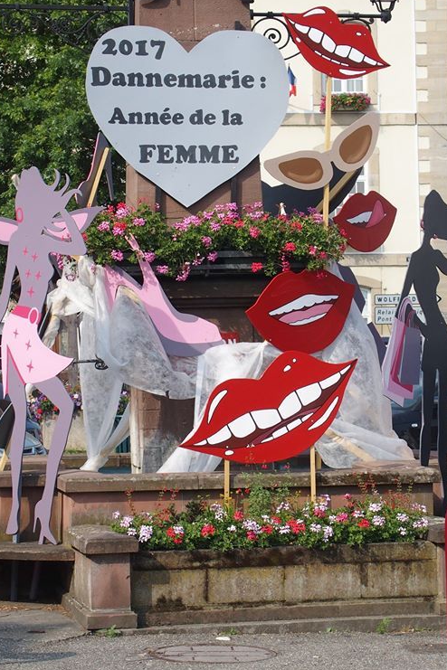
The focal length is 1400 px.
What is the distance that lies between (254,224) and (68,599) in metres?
3.19

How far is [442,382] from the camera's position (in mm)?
11106

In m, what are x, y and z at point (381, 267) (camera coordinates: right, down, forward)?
(4.44, -1.91, 39.31)

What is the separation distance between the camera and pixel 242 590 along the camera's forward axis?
8952 millimetres

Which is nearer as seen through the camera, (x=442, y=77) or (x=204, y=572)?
(x=204, y=572)

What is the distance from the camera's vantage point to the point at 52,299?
430 inches

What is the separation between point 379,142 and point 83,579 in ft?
105

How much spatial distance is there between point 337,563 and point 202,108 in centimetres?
402

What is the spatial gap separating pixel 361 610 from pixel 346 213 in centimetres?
367

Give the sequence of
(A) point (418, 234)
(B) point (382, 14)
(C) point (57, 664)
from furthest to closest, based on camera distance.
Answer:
1. (A) point (418, 234)
2. (B) point (382, 14)
3. (C) point (57, 664)

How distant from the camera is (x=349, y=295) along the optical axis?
10.2 m

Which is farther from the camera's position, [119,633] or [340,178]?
[340,178]

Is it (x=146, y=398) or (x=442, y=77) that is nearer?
(x=146, y=398)

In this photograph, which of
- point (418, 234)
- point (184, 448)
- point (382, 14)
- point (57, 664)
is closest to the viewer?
point (57, 664)

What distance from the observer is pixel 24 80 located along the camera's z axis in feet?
95.2

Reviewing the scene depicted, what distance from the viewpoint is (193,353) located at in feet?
35.1

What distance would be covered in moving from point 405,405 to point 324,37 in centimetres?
821

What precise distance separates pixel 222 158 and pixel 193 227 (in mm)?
830

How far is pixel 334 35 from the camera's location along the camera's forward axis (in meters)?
10.8

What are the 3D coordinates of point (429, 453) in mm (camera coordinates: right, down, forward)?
(1614, 929, 10943)

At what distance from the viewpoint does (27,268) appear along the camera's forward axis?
9.95m

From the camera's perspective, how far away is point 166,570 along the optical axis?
29.1 ft

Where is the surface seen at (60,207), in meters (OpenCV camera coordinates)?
(-1.14, -0.89, 9.76)
